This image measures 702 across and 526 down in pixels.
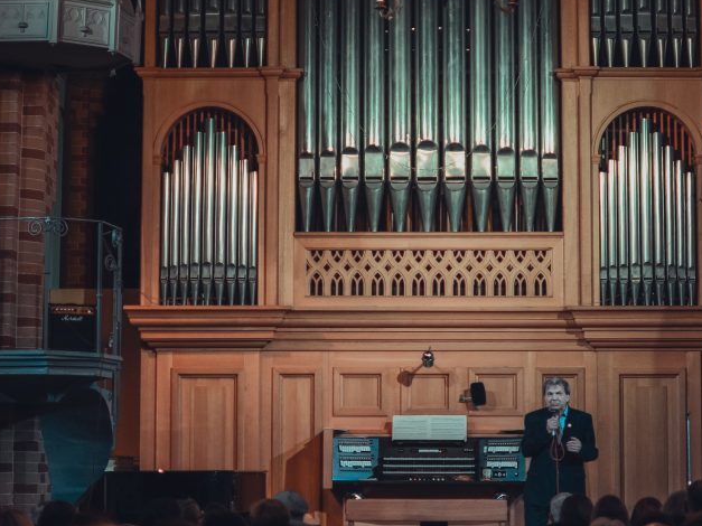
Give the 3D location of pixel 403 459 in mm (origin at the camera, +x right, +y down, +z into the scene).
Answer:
(482, 1804, 14403)

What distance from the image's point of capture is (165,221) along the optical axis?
608 inches

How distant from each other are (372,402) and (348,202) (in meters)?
1.99

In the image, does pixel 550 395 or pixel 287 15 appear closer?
pixel 550 395

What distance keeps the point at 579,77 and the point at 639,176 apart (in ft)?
3.73

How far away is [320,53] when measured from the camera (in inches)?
620

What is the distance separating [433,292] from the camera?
50.4ft

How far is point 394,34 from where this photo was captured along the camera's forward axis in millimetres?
15732

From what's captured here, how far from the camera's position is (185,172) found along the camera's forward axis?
1552 cm

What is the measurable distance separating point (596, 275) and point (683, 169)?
4.67 feet

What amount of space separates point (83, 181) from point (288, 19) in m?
2.94

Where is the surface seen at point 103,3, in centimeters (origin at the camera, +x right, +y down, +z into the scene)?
(-182, -190, 1171)

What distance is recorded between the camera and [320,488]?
15060mm

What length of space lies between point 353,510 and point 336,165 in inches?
140

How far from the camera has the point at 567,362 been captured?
15147 mm

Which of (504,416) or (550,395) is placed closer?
(550,395)

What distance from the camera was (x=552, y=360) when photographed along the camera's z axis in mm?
15169

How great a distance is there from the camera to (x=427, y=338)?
50.2 ft

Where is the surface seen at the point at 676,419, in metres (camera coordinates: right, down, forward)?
(3.14, 1.50, 15.00)

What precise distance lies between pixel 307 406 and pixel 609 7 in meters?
4.94

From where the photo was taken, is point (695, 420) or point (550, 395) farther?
point (695, 420)
